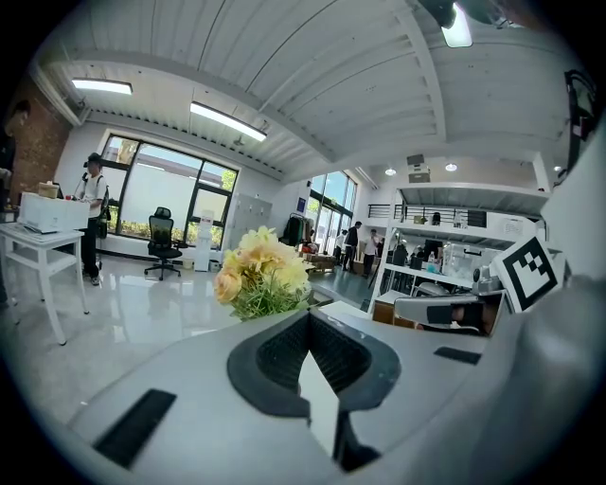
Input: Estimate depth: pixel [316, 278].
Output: About 297.8 centimetres.
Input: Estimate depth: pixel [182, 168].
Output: About 244.9 centimetres.
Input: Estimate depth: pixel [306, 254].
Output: About 342.6 centimetres.
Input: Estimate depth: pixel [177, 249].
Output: About 214.4 centimetres.
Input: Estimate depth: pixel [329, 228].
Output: About 544.0 centimetres.
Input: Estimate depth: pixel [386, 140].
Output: About 180.1 centimetres.
